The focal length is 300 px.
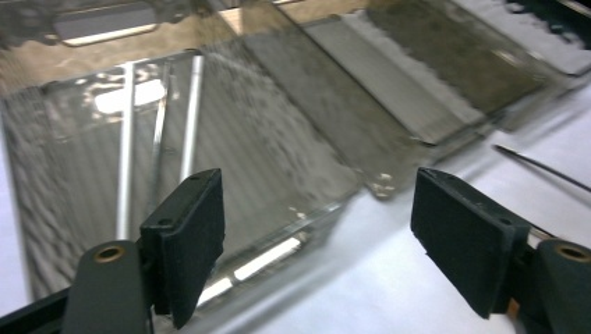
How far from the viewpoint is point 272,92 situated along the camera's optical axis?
0.714ft

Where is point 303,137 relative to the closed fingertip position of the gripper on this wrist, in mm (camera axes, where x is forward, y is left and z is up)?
(91, 4, 28)

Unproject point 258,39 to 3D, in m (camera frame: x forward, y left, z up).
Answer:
(0.316, 0.039, 0.134)

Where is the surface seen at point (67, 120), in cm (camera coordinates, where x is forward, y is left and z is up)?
(25.6, 19.5, 4.0)

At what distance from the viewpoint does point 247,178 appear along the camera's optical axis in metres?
0.245

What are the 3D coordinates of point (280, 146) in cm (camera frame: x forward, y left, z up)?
(24.0, 1.1, 1.6)

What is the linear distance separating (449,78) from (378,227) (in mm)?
186

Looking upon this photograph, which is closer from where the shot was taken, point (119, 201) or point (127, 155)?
point (119, 201)

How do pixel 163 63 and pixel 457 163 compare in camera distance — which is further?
pixel 163 63

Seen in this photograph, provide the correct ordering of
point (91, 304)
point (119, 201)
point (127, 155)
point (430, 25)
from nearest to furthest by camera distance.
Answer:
point (91, 304), point (119, 201), point (127, 155), point (430, 25)

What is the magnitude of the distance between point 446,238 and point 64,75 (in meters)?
0.343

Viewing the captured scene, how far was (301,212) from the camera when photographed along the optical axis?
0.234 meters

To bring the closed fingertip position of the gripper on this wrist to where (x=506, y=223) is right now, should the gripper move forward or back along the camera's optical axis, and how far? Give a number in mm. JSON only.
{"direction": "back", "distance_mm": 46}

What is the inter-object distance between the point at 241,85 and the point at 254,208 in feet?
0.353

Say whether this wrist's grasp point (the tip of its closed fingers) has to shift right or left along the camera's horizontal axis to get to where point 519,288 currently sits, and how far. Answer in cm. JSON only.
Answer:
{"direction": "right", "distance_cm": 3.9}

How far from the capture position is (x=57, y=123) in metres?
0.254

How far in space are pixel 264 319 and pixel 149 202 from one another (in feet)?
0.381

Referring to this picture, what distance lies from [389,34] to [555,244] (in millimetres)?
348

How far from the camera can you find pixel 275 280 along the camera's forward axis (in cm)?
20.4

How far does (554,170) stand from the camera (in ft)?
0.951

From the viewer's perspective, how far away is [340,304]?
0.657 ft

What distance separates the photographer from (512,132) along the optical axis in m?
0.320

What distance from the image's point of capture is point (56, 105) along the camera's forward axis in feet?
0.868

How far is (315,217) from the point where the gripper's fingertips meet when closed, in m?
0.043

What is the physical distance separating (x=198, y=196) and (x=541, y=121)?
0.403 meters

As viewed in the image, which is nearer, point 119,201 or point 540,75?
point 119,201

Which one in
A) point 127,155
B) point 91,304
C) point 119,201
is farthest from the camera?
point 127,155
